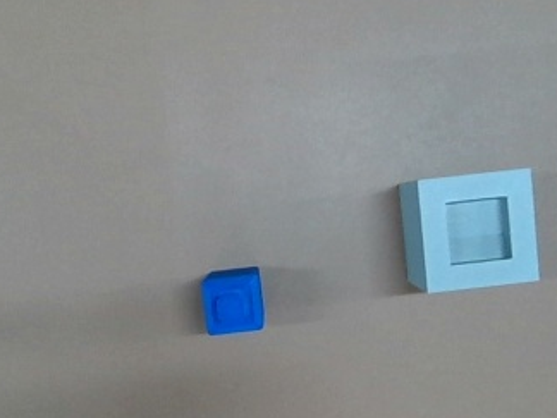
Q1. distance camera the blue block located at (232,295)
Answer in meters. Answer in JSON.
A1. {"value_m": 0.52}

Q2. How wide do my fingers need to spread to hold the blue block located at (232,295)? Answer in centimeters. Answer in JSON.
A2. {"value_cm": 5}

